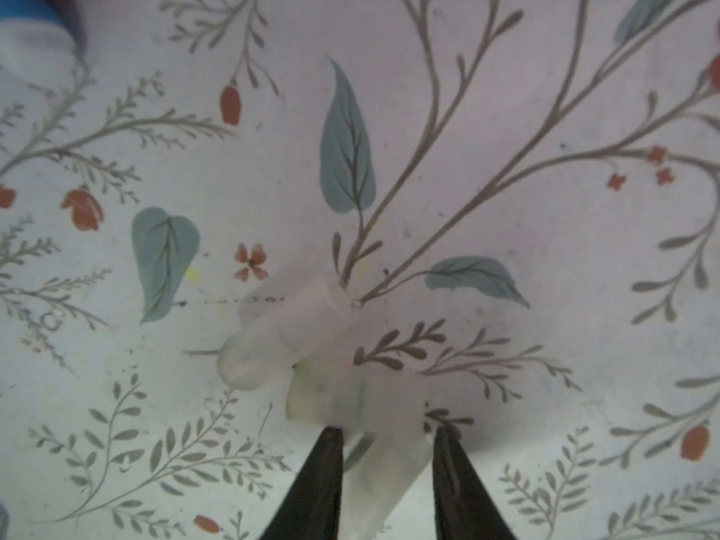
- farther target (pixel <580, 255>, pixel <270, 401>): Pixel <270, 401>.
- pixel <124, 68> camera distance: 0.085 m.
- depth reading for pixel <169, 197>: 0.091 m.
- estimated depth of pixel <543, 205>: 0.075 m.
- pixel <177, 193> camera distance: 0.091 m.
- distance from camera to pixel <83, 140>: 0.092 m.
